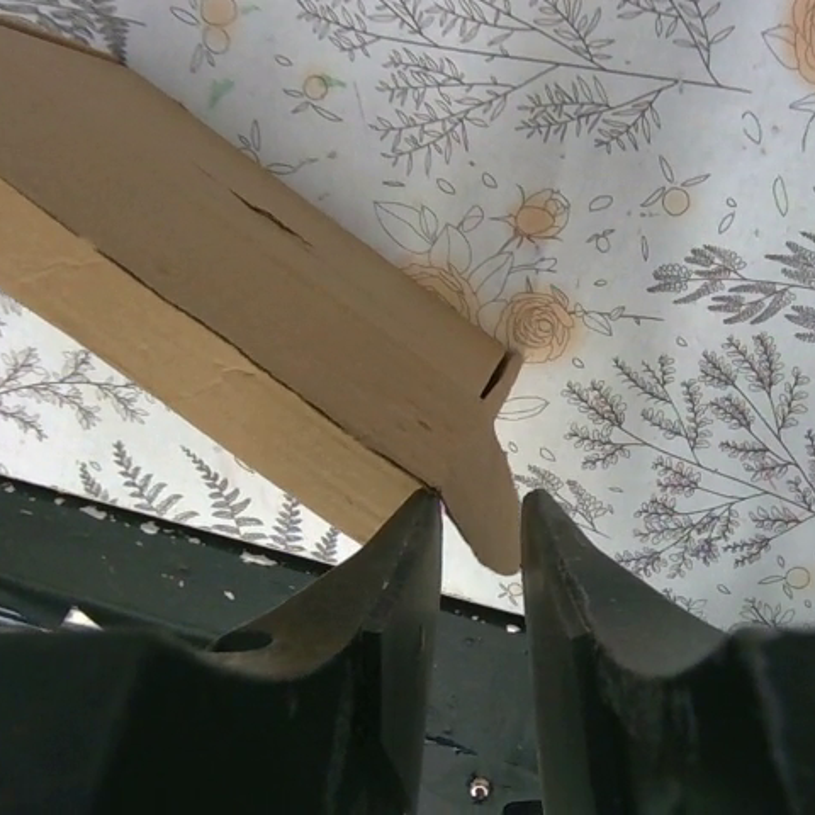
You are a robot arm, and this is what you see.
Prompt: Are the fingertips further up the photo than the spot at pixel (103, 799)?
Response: yes

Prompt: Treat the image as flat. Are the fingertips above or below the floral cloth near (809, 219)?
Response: below

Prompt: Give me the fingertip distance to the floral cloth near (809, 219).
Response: 17.2 cm

